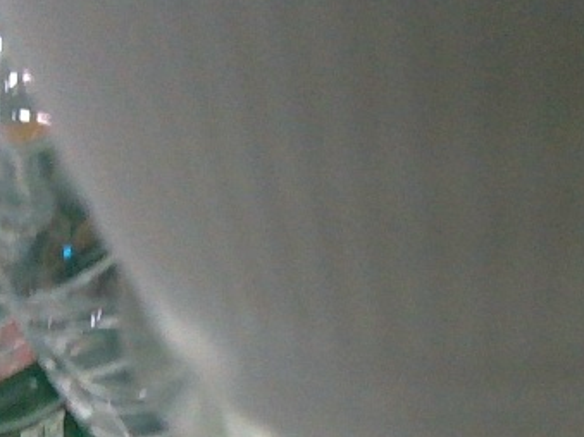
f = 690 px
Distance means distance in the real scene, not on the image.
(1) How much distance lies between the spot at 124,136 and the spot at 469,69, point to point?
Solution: About 9.2 cm, straight-line.
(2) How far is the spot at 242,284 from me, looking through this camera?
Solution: Maybe 20.3 cm.
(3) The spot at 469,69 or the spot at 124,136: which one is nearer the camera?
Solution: The spot at 469,69 is closer to the camera.
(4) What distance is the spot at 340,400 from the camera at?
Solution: Estimated at 18.1 cm.
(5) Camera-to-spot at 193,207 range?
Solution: 19.5 cm or so.
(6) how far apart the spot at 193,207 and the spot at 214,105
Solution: They're about 2.8 cm apart.
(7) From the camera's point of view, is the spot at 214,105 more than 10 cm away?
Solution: yes
